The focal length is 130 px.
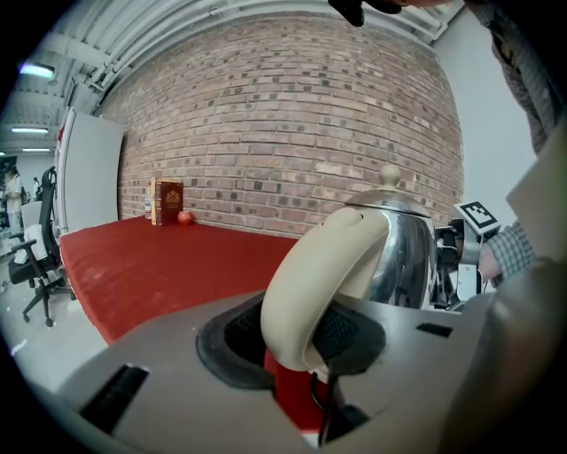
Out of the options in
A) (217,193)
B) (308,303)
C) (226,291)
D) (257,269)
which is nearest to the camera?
(308,303)

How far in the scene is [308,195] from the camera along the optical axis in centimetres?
58.8

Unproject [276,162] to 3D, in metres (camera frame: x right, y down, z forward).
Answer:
(-0.038, -0.285, 0.572)

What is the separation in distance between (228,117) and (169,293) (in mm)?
772

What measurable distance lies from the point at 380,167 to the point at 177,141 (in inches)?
43.85

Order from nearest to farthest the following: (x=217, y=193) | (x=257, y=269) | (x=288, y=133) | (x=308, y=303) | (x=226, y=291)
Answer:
1. (x=308, y=303)
2. (x=226, y=291)
3. (x=257, y=269)
4. (x=288, y=133)
5. (x=217, y=193)

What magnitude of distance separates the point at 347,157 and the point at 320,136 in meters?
0.155

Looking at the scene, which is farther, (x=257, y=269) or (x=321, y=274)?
(x=257, y=269)

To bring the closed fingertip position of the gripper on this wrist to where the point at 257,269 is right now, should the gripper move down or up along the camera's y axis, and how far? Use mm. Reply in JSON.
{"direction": "down", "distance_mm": 68}

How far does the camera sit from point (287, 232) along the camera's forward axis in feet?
2.071

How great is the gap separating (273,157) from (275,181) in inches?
4.39

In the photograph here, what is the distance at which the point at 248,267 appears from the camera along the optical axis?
36.0 cm

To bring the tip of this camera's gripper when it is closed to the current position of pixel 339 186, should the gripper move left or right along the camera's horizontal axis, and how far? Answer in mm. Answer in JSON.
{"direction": "right", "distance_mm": 237}

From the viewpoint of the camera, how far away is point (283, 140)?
0.549m

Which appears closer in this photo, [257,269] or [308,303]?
[308,303]

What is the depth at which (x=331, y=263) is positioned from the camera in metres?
0.075

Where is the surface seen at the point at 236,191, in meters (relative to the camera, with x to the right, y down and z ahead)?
(-0.234, -0.163, 0.617)

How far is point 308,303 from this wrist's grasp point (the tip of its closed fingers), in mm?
41

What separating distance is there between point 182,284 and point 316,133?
719 mm

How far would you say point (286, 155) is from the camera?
0.563m

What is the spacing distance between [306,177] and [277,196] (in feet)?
0.513

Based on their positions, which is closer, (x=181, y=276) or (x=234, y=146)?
(x=181, y=276)

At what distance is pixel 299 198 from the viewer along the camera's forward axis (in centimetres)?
59.4

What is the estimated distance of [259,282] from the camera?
0.997 feet

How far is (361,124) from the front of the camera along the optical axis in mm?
493

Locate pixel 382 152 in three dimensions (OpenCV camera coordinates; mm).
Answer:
(461, -351, 508)

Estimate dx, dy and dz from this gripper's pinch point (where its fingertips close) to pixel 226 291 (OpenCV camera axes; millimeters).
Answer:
(-133, 86, 144)
